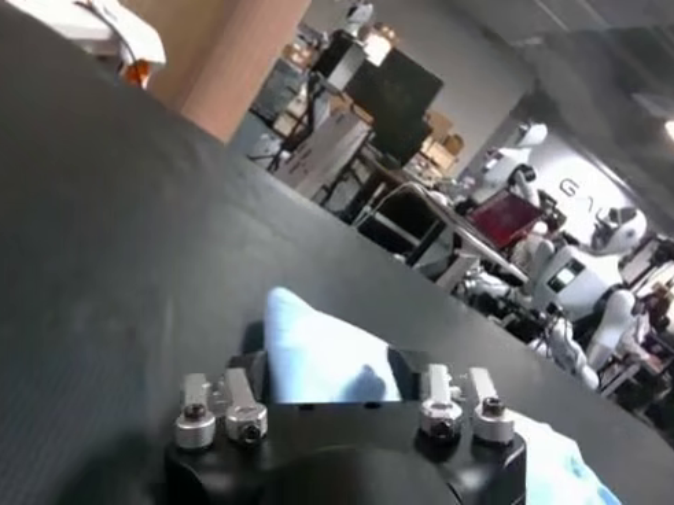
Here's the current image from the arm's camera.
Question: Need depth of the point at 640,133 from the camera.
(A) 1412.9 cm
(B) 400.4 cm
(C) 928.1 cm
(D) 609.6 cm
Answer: D

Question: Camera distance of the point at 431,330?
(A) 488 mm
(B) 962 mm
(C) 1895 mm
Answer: A

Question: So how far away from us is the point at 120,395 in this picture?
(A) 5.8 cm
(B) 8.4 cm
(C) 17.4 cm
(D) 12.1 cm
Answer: C

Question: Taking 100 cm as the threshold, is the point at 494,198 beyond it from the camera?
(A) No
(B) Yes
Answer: B

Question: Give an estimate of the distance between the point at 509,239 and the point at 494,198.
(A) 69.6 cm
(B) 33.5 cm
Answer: B

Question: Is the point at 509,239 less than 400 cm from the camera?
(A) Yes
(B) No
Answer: A

